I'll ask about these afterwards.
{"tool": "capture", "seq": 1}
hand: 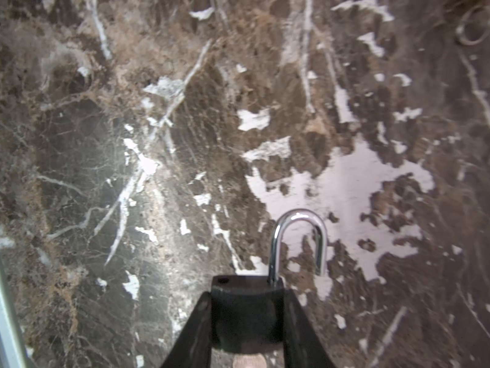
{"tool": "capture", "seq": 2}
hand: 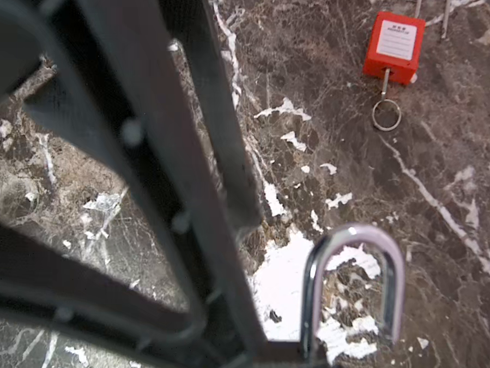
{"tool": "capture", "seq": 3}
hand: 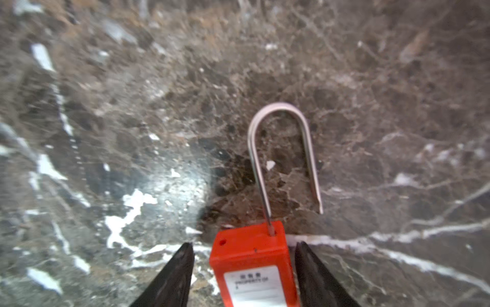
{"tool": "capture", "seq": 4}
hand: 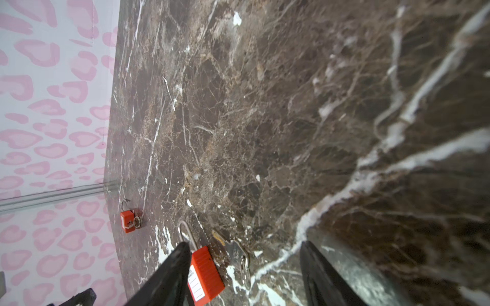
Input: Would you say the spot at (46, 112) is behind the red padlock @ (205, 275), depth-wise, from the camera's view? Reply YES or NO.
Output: YES
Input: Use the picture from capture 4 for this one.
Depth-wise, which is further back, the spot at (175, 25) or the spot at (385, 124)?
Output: spot at (175, 25)
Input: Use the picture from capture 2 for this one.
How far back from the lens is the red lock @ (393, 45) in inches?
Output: 11.1
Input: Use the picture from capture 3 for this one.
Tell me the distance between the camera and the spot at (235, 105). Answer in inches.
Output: 3.2
